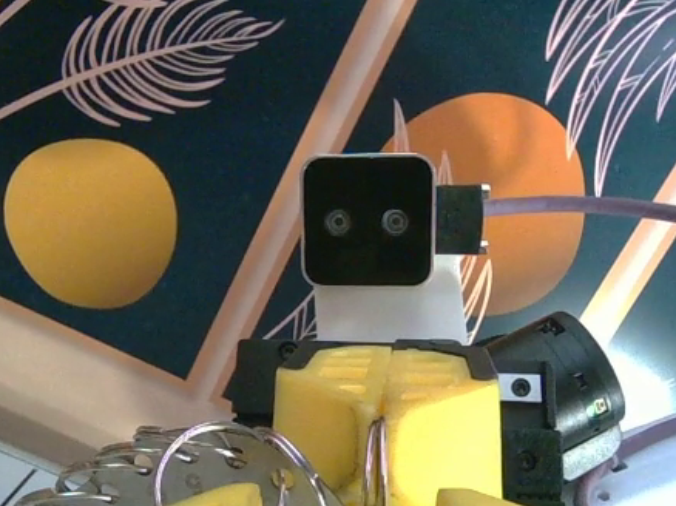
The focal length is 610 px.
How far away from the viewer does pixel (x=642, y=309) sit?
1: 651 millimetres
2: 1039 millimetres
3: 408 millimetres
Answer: 1
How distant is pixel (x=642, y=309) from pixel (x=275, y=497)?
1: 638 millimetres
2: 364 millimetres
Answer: 1
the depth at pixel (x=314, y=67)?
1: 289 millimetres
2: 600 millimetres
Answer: 2
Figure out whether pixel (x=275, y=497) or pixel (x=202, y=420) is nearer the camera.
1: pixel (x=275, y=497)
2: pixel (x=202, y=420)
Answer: 1
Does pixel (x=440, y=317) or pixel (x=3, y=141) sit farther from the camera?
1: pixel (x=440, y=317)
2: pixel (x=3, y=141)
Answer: 2
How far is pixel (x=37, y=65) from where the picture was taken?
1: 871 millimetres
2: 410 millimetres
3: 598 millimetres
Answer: 3
